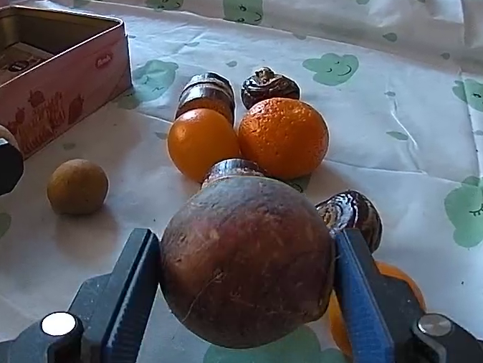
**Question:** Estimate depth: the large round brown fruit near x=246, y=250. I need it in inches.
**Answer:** 4.0 inches

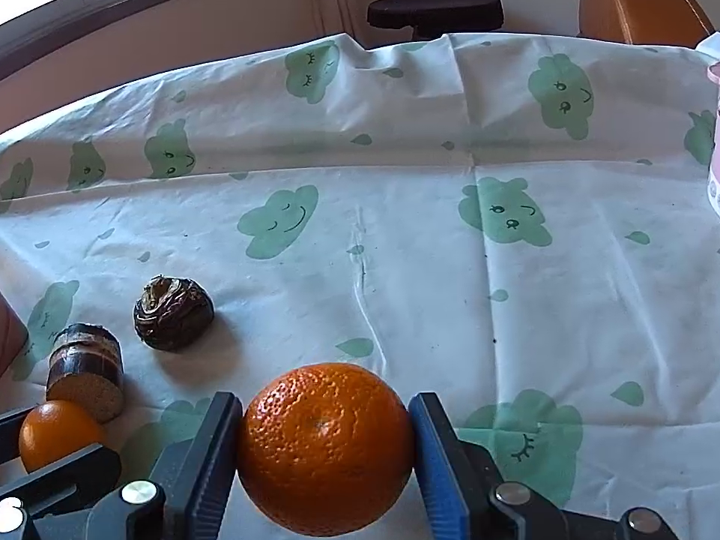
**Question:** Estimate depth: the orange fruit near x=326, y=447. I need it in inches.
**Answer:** 3.9 inches

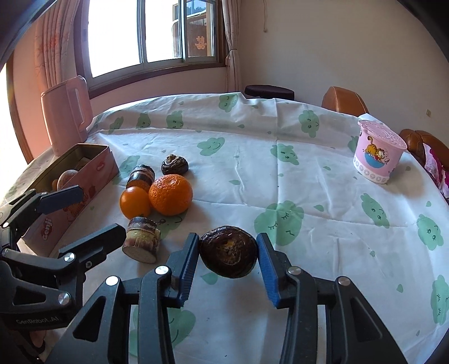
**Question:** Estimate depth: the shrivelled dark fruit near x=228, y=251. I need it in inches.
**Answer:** 4.2 inches

